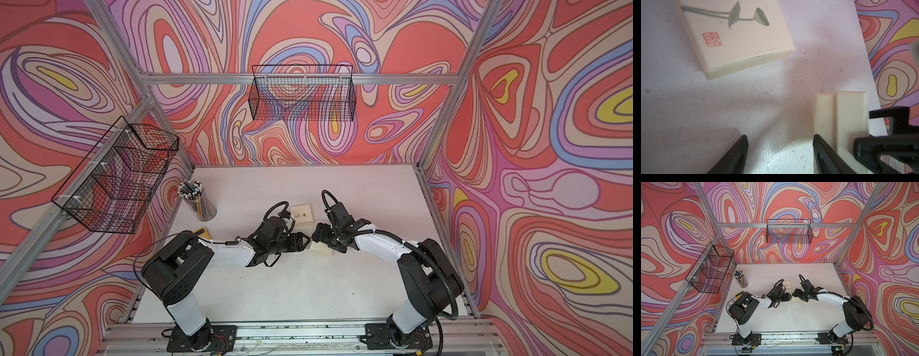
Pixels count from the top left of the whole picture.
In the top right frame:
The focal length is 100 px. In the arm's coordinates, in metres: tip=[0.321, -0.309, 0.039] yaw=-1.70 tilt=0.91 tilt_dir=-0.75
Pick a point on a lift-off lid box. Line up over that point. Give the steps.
Lift-off lid box: at (843, 114)
Spot straight below the gripper: (768, 135)
Offset right in the picture ≈ 0.035 m
Offset up in the picture ≈ 0.023 m
Picture right, in the arm's axes = (cos(yaw), sin(yaw)) = (cos(-1.70), sin(-1.70)) = (-0.129, -0.992)
Picture up, in the arm's axes = (-sin(yaw), cos(yaw)) = (0.992, -0.129)
Move = offset right · picture right + offset up · picture up = 0.035 · (-0.129, -0.992) + 0.023 · (0.992, -0.129) = (0.018, -0.038) m
New position = tip + move = (0.321, -0.309) + (0.018, -0.038) = (0.339, -0.347) m
Length of the move = √(0.018² + (-0.038)²) = 0.042 m
Lined up already (within 0.02 m)? 0.042 ≥ 0.02, so no
